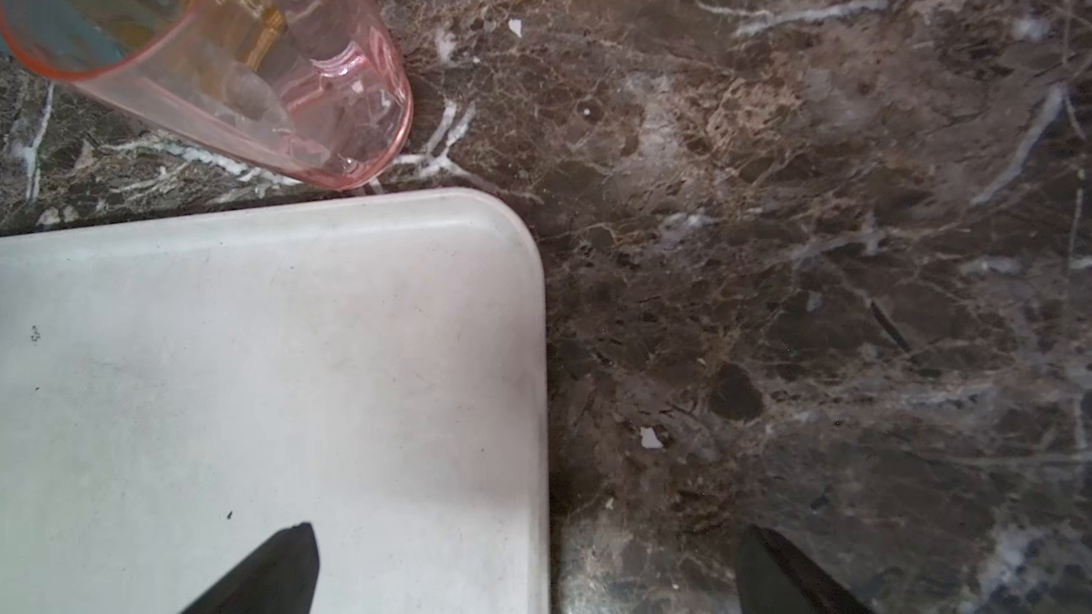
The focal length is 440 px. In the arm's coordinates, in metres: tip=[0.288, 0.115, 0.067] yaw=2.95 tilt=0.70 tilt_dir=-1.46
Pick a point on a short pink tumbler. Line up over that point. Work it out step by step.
Short pink tumbler: pixel (201, 11)
Where the gripper would land: (564, 494)
Offset right in the image ≈ -0.062 m
Offset up in the image ≈ 0.105 m
Image right, in the arm's axes = (cos(yaw), sin(yaw)) = (cos(2.95), sin(2.95)) = (-0.982, 0.190)
Image up, in the arm's axes = (-sin(yaw), cos(yaw)) = (-0.190, -0.982)
Move = offset right · image right + offset up · image up = -0.062 · (-0.982, 0.190) + 0.105 · (-0.190, -0.982) = (0.041, -0.115) m
Goal = tip + move = (0.288, 0.115) + (0.041, -0.115) = (0.329, 0.000) m
Length of the move = √(0.041² + (-0.115)²) = 0.122 m
Lined up before the move (within 0.02 m)? 0.122 ≥ 0.02, so no
